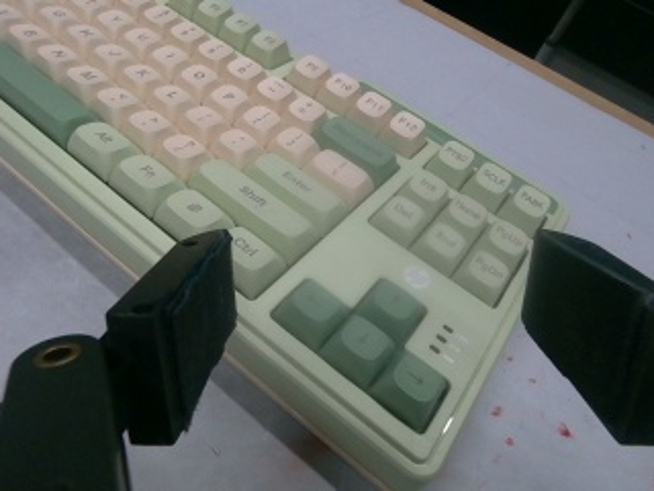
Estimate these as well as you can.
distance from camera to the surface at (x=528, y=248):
17.7 cm.
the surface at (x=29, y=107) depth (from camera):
17.1 cm.
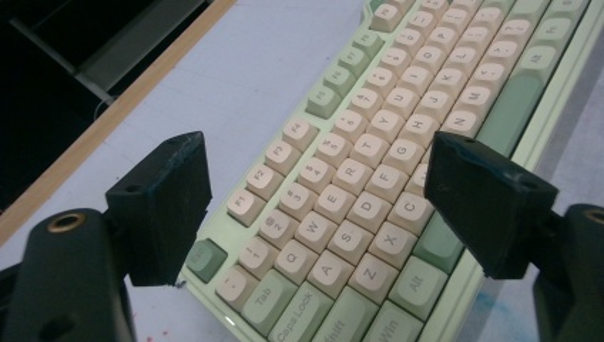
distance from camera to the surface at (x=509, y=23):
18.8 cm.
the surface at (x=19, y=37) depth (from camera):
116.2 cm.
